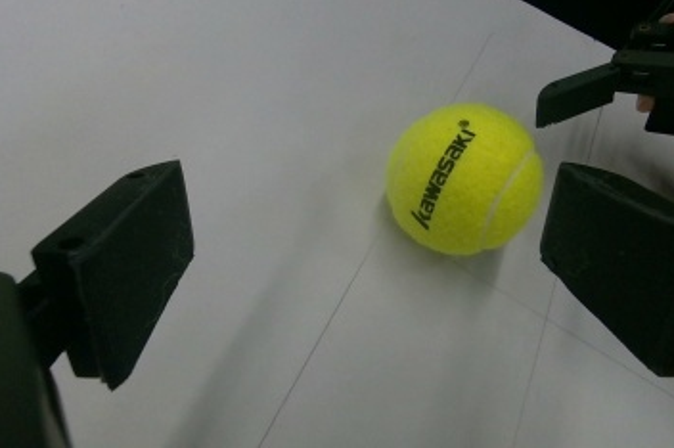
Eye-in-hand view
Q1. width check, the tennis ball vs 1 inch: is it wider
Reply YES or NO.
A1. YES.

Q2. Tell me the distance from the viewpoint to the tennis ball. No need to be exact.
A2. 6 inches.

